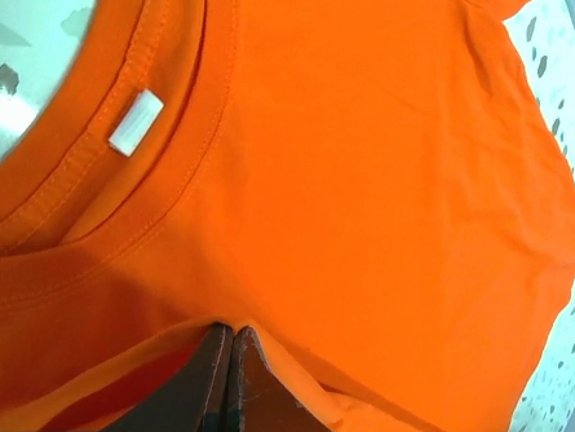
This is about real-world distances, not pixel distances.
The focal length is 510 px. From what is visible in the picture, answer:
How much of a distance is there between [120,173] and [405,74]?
194mm

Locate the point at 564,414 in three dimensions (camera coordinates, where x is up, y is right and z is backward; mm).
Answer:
(-287, 400, -724)

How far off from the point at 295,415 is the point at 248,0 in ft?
0.666

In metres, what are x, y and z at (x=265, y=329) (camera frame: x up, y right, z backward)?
(-0.064, -0.013, -0.283)

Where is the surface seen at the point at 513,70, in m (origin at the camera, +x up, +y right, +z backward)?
(0.106, 0.165, -0.384)

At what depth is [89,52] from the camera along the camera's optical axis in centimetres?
19.4

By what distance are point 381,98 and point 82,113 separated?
182mm

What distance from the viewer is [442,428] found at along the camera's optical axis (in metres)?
0.467

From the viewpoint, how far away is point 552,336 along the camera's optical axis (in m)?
0.612

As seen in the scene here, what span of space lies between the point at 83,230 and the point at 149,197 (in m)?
0.032

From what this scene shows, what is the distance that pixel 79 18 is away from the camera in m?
0.191

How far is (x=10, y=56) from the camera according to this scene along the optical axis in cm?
17.7

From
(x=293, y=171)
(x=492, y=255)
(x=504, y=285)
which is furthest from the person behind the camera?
(x=504, y=285)

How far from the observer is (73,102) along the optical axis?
0.193 meters

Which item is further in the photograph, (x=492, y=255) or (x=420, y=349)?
(x=492, y=255)

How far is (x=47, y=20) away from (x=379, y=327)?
280 millimetres

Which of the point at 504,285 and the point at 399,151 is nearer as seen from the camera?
the point at 399,151

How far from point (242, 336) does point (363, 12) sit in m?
0.219

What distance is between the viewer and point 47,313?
0.198 m

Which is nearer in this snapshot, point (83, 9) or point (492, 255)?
point (83, 9)

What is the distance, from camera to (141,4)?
201 millimetres

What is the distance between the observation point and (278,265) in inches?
11.00

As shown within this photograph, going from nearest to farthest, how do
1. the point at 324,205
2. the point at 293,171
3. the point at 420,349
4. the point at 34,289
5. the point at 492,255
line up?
the point at 34,289 < the point at 293,171 < the point at 324,205 < the point at 420,349 < the point at 492,255
